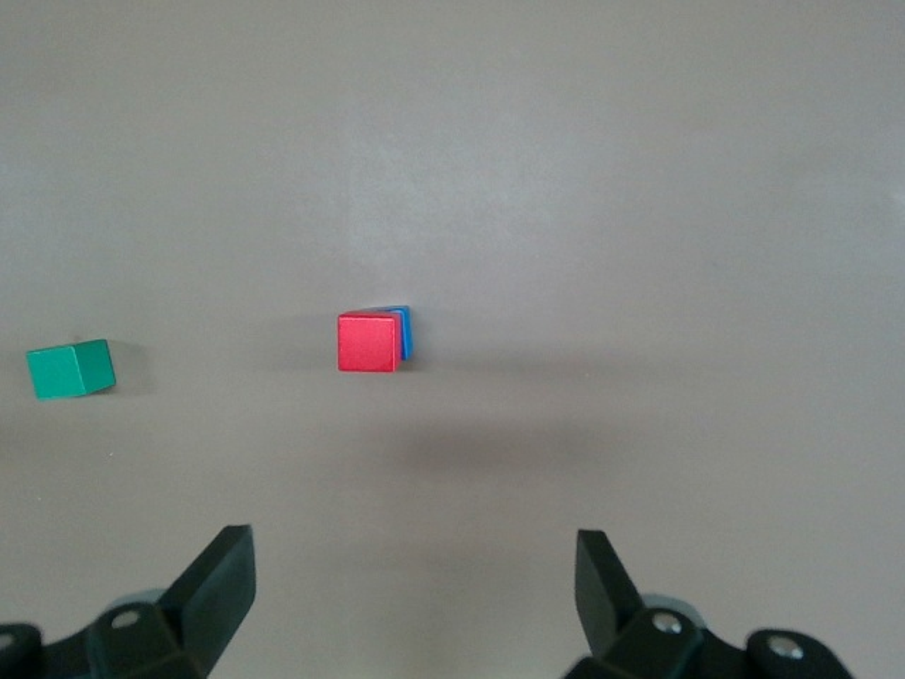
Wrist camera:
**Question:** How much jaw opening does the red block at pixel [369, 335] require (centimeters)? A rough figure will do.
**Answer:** approx. 5 cm

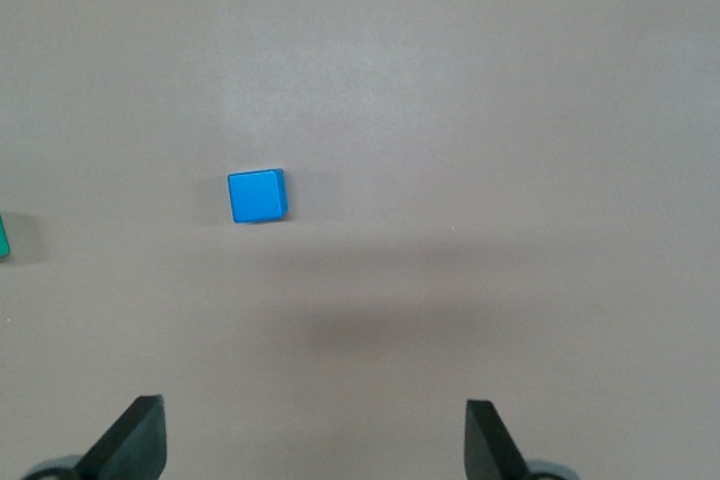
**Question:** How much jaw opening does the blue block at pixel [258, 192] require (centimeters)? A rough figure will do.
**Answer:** approx. 6 cm

